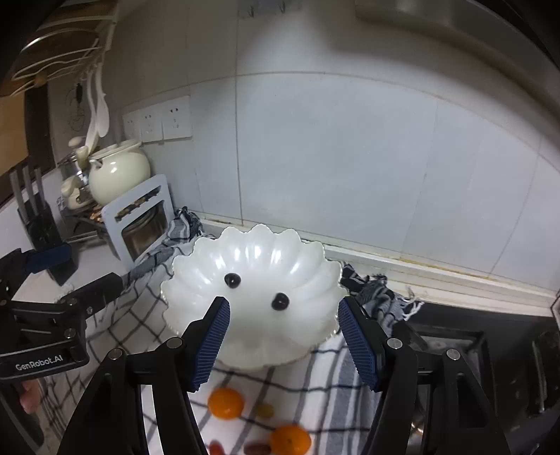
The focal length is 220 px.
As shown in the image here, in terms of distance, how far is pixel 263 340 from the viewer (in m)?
0.289

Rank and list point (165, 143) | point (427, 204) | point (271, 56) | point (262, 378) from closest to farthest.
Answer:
point (262, 378) → point (271, 56) → point (427, 204) → point (165, 143)

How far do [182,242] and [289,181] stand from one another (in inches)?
10.92

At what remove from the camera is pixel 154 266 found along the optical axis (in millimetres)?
406

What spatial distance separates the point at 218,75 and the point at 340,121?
23.7 centimetres

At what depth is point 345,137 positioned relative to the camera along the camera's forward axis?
314 mm

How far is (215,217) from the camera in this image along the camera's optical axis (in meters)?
0.496

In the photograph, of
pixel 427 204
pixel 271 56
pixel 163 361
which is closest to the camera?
pixel 163 361

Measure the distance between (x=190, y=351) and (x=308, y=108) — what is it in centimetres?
34.8

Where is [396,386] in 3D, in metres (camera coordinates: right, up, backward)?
(0.036, -0.049, -0.047)

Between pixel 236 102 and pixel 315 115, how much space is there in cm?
14.3

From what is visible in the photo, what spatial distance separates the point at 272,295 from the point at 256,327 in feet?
0.230

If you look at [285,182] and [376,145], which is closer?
[376,145]

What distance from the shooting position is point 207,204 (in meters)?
0.485

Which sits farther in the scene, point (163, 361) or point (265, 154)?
point (265, 154)

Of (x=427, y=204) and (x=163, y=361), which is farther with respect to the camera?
(x=427, y=204)

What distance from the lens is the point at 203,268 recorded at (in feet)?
1.229

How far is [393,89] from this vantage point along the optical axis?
0.245 metres

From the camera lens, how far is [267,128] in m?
0.350

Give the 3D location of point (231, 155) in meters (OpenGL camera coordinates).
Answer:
(-0.093, 0.141, -0.398)

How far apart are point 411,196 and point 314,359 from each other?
30.3cm

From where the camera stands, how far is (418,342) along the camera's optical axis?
0.220 m

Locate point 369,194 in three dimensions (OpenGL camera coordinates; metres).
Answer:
(0.154, 0.058, -0.349)
